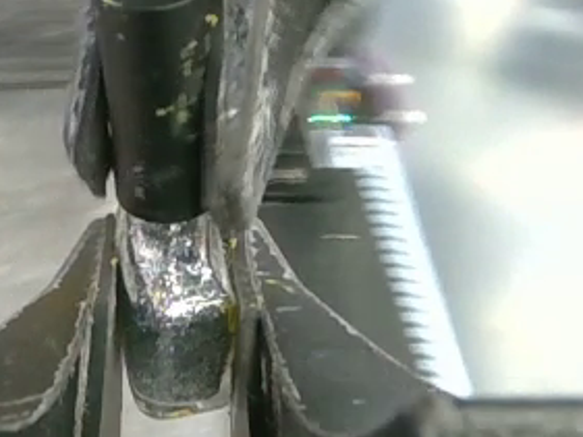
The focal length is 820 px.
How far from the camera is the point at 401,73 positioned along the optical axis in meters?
0.67

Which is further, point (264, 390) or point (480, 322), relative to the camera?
point (480, 322)

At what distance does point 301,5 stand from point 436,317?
16.10 inches

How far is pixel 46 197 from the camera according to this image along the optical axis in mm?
508

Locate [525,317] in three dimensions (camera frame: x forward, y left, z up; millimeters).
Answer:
(536, -144, -61)

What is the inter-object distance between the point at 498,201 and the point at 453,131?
0.07 meters

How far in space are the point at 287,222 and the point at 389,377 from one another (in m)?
0.46

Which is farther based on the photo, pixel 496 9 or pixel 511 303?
pixel 496 9

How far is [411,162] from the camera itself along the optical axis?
0.61 meters

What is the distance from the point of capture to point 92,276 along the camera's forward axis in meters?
0.11

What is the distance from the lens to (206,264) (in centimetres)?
11.5

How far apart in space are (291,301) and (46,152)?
1.512ft

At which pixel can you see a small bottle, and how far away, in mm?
(175, 317), 112 mm

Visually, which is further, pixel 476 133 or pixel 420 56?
pixel 420 56

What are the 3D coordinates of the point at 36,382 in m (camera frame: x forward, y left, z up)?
(0.078, 0.025, -0.016)

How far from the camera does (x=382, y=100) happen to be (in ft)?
2.10

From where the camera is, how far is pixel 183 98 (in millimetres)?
102

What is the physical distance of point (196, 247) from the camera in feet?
0.38
